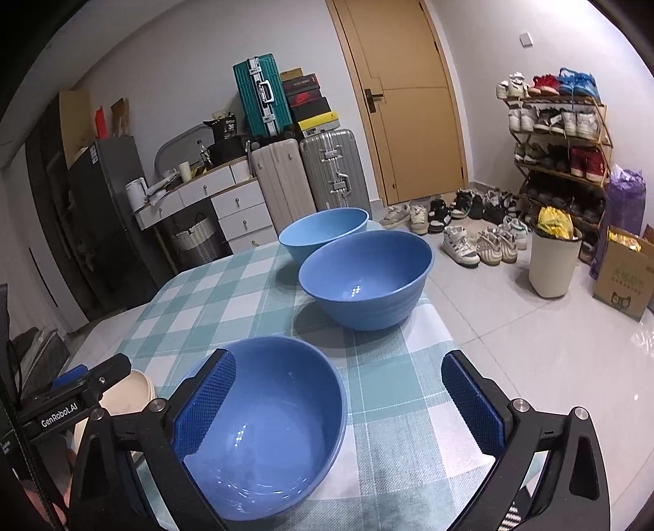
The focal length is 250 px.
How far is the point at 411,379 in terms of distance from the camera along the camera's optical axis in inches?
9.47

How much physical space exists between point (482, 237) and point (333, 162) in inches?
37.44

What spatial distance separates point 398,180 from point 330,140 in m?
0.891

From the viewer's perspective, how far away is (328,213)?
0.509 m

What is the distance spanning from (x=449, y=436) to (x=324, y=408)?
0.116 meters

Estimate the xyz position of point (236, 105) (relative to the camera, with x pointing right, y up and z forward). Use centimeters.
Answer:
(-79.3, 138.1, 147.0)

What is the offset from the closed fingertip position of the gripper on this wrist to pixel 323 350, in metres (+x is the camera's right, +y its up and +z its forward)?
(-0.020, -0.049, 0.180)

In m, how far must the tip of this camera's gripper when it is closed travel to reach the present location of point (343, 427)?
0.050

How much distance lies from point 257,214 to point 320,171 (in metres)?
0.485

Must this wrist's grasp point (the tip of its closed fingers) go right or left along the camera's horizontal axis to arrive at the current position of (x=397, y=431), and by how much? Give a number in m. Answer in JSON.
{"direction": "right", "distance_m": 0.053}

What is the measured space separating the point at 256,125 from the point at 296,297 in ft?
4.484

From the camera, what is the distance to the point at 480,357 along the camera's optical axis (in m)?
0.695

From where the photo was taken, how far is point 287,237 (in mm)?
468

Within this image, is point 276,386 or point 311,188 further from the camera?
point 311,188

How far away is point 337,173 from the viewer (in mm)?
1435

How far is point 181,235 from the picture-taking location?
4.783 ft

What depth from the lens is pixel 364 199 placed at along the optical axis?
1.551 m

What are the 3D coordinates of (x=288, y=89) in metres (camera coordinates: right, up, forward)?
(-0.329, 1.286, 1.274)

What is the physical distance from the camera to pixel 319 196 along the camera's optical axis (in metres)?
1.507

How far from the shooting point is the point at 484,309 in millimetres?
858

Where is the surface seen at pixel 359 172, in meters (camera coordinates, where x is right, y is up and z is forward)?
(0.129, 0.684, 1.454)

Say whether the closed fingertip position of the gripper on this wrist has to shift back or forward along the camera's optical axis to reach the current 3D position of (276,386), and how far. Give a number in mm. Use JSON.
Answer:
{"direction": "forward", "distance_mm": 95}

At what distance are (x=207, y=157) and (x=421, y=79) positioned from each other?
5.999 feet

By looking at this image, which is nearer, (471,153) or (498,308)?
(498,308)

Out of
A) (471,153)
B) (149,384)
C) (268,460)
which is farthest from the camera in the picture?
(471,153)

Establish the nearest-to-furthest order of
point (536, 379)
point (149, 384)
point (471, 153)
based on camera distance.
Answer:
point (149, 384) → point (536, 379) → point (471, 153)

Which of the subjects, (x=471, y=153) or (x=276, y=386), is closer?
(x=276, y=386)
